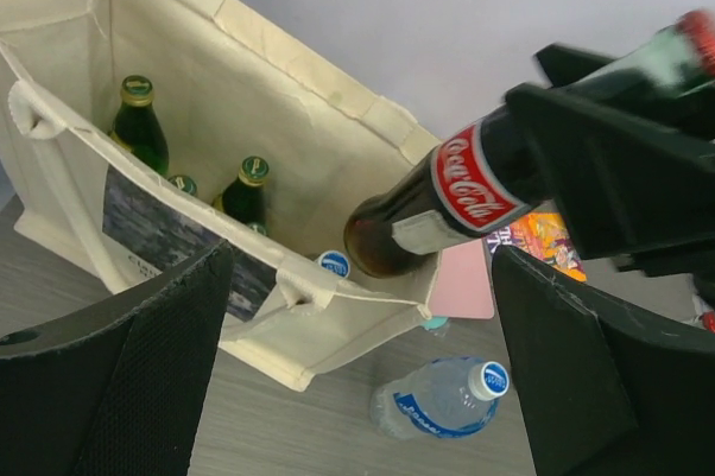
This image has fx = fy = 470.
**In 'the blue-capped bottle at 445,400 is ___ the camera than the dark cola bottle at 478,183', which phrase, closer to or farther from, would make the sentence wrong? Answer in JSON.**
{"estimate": "closer to"}

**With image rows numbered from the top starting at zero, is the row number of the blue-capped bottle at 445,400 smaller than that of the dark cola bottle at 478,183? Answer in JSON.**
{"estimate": "no"}

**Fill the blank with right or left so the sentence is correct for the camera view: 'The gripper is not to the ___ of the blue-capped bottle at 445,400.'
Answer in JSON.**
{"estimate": "right"}

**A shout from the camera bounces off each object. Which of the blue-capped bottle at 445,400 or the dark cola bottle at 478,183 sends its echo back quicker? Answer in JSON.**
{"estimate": "the dark cola bottle"}

